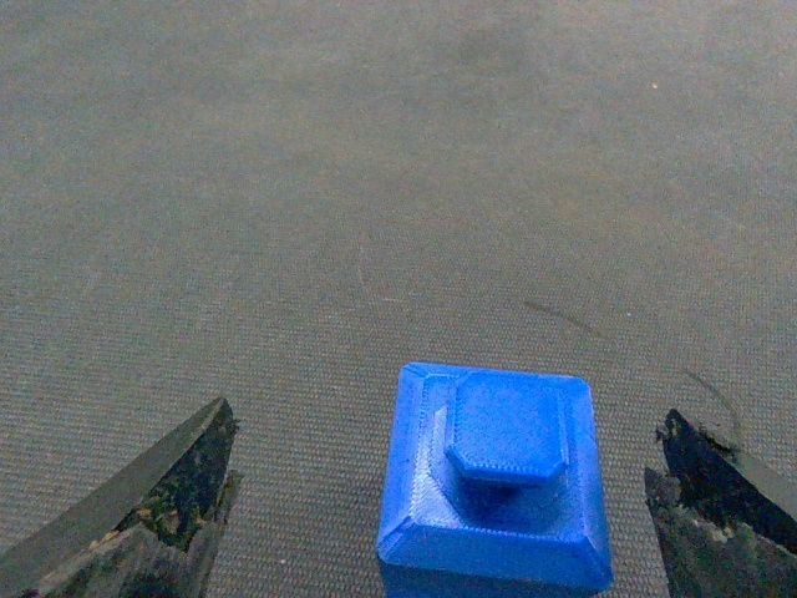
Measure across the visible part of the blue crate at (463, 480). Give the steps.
Actual span: about 3.9 cm
Edges: (386, 480), (600, 480)
Span in pixels = 600 - 386 = 214 px
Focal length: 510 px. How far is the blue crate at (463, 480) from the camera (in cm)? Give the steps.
Depth = focal length * actual span / span in pixels = 510 * 3.9 / 214 = 9.3 cm
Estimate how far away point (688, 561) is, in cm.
8.5
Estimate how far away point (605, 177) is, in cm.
30.1
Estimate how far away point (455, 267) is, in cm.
24.6
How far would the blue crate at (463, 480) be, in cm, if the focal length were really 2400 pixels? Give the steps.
Depth = focal length * actual span / span in pixels = 2400 * 3.9 / 214 = 43.7 cm
